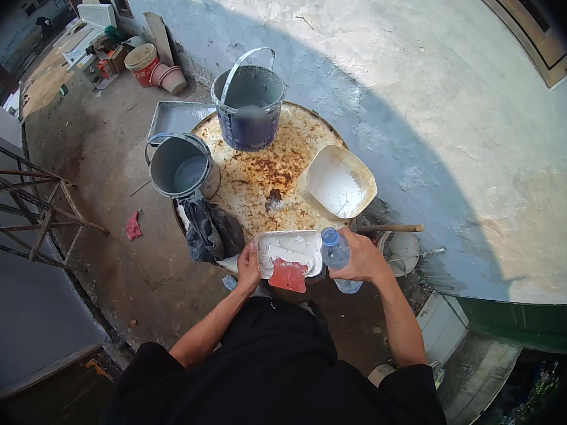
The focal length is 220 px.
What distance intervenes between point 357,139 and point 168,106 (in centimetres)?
108.5

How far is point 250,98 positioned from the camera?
0.604 m

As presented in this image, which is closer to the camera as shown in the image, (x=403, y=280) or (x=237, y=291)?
(x=237, y=291)

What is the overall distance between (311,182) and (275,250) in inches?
8.29

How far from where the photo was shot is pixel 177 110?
3.395ft

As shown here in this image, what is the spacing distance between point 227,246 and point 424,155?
34.23 inches

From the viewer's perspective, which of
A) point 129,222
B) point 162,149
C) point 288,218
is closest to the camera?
point 162,149

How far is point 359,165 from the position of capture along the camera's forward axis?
0.541 metres

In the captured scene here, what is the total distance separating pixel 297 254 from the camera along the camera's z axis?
0.562m

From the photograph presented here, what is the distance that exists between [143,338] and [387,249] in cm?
207.1

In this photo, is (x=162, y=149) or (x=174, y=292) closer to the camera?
(x=162, y=149)

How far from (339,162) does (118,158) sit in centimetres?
184.1

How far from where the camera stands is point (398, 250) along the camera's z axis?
1.404m

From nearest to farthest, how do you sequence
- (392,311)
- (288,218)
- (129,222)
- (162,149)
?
(392,311)
(162,149)
(288,218)
(129,222)

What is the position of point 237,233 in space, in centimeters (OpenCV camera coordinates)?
(-11.6, 5.4, 53.9)

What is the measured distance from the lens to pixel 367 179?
0.548m

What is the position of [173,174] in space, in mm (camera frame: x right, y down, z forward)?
(-324, -113, 580)

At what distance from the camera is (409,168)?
35.76 inches

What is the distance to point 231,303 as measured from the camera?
45.7 centimetres

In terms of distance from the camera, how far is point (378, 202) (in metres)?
1.349

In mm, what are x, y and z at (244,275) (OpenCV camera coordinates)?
(-91, 149, 489)

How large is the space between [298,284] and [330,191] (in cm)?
28.8

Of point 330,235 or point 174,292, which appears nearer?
point 330,235
